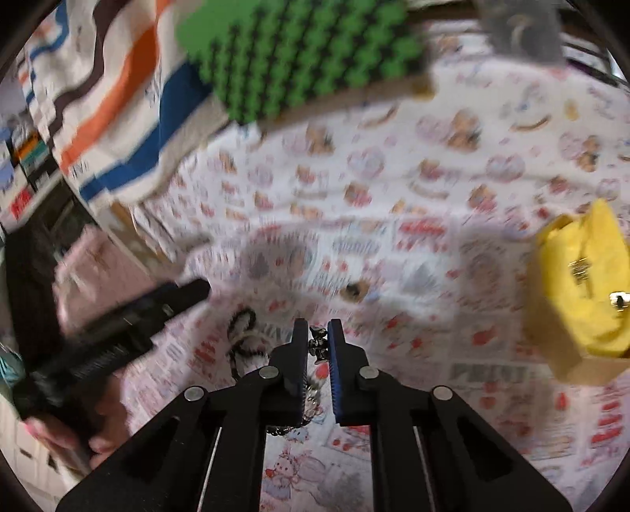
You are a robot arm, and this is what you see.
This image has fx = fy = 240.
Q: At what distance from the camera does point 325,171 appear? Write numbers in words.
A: Two hundred forty millimetres
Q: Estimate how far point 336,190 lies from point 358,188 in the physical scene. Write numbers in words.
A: Twenty-six millimetres
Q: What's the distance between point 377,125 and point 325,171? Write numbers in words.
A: Seventy-nine millimetres
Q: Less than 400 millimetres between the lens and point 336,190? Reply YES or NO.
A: YES
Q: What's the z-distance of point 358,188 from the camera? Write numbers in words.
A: Two hundred forty-two millimetres
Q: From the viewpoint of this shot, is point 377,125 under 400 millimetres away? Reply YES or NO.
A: YES
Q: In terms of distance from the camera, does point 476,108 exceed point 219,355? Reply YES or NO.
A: NO
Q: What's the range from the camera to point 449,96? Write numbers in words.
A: One hundred twenty-seven millimetres
